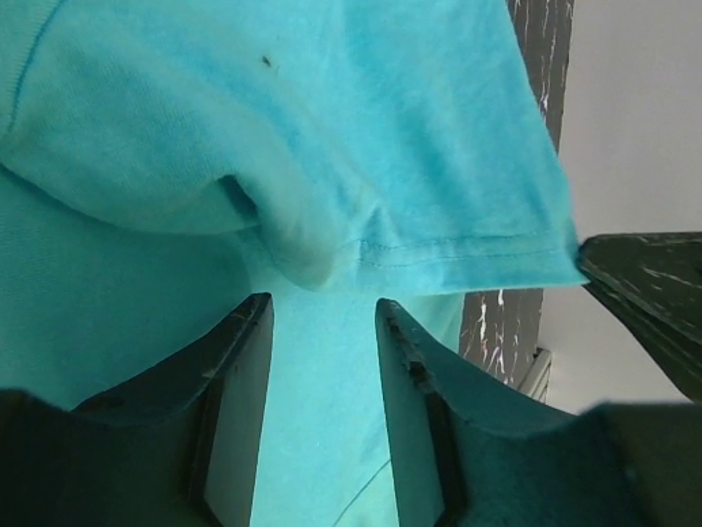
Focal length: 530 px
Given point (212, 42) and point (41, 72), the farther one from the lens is point (212, 42).
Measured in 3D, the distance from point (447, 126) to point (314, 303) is seven centimetres.
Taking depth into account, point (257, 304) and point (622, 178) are forty-four centimetres apart.
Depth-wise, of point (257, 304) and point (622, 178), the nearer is point (257, 304).
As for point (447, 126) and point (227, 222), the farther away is point (447, 126).
